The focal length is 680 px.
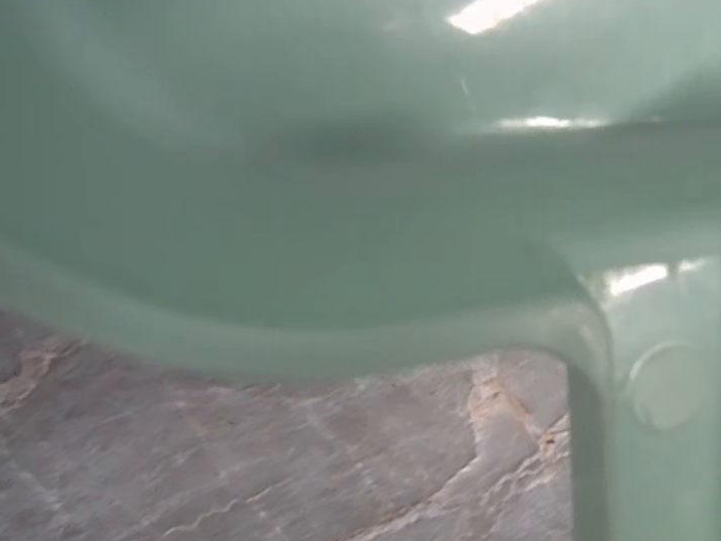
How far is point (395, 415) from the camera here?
158 mm

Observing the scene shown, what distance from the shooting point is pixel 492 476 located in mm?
161

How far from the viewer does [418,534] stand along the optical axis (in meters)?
0.171

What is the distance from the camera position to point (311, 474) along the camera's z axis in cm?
16.8

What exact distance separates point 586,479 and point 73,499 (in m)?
0.142

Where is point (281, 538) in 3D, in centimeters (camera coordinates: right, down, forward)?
(-1.6, 6.0, 17.7)

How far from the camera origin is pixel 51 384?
6.61 inches

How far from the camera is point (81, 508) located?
0.180 metres

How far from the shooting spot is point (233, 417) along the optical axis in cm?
16.5

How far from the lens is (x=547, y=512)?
0.535 ft

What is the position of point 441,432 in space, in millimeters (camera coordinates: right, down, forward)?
(19, 35, 158)

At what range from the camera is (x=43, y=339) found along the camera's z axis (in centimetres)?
16.3

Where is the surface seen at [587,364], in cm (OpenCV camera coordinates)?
(2.1, 0.8, 6.1)
